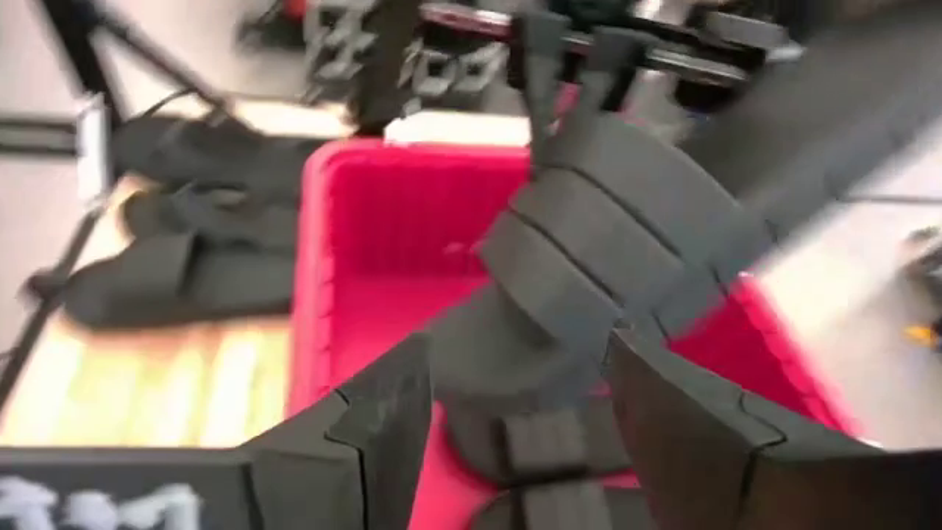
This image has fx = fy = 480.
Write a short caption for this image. Robot grippers handle dark slide sandals at a bright pinkish-red bin.
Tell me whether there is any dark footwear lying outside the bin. Yes, on the left.
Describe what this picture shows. A blurry view past dark gripper fingers shows a dark slide sandal held up by another gripper over a pinkish-red bin, with more dark footwear in the bin and on a wooden surface to the left.
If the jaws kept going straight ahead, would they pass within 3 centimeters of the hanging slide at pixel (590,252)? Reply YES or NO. NO
